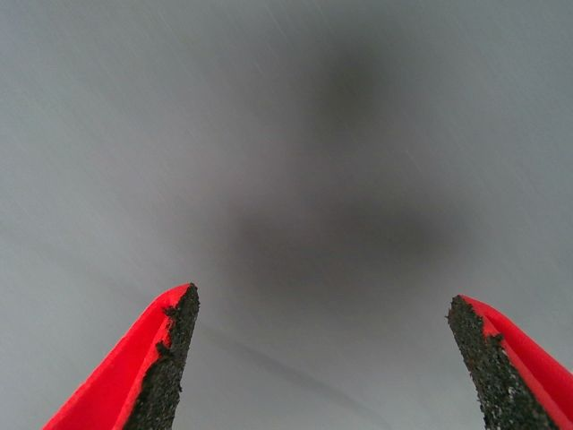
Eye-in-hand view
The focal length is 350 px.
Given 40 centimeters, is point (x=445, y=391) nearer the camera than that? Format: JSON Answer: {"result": true}
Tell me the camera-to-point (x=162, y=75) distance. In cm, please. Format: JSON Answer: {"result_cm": 11.3}
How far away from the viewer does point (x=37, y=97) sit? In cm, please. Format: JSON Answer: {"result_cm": 11.3}
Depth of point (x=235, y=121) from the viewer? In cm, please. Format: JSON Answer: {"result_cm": 12.1}
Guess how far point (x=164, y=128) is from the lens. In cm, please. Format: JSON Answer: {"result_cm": 12.0}
